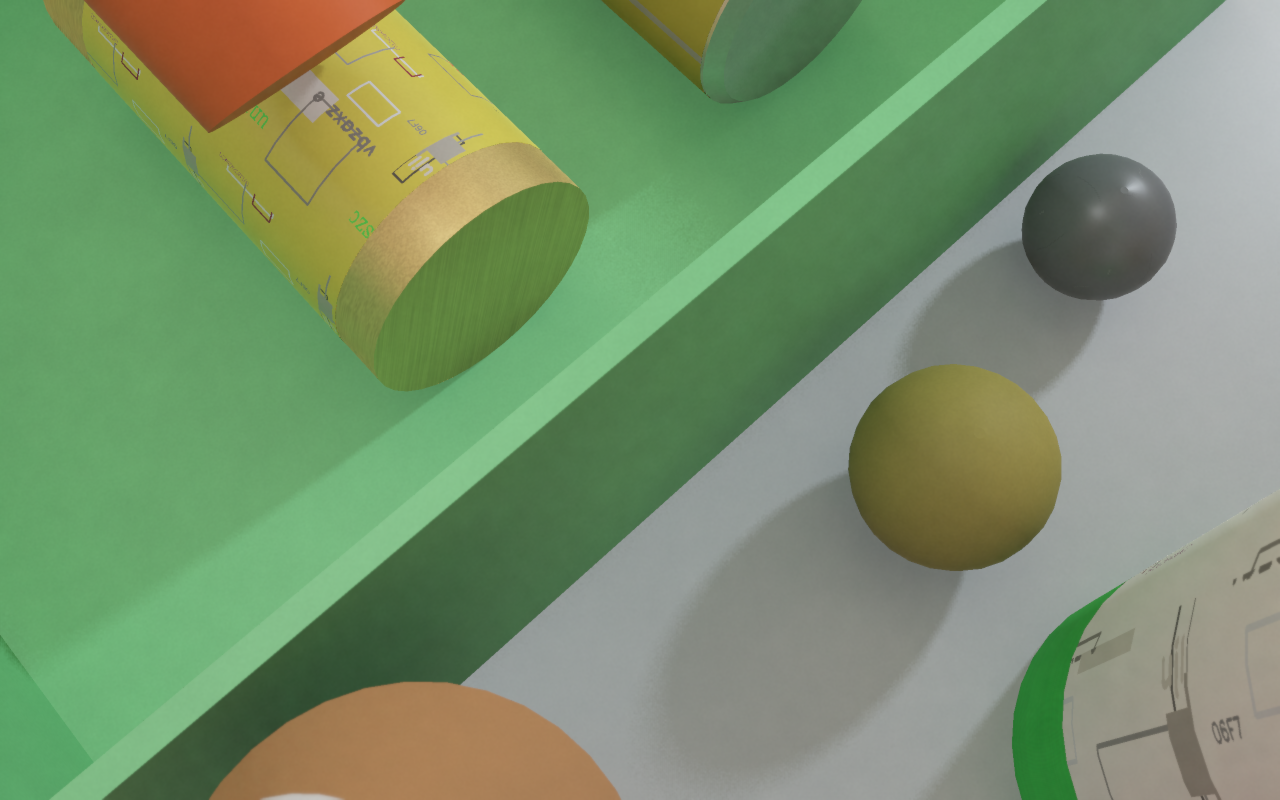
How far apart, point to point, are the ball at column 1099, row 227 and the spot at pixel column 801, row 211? 128 millimetres.
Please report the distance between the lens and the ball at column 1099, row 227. 319 millimetres.
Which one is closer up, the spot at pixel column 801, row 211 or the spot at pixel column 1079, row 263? The spot at pixel column 801, row 211.
